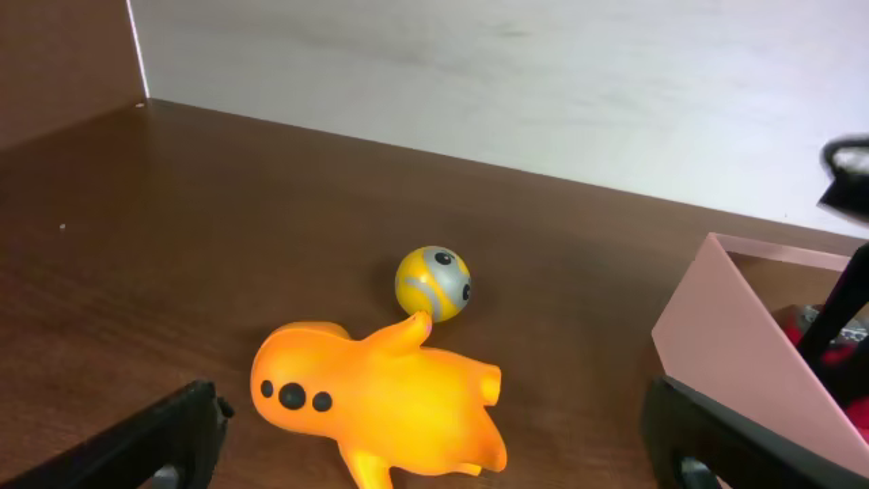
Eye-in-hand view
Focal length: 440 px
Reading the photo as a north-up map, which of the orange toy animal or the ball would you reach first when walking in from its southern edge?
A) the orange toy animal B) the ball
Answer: A
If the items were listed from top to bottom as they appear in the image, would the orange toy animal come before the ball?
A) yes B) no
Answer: B
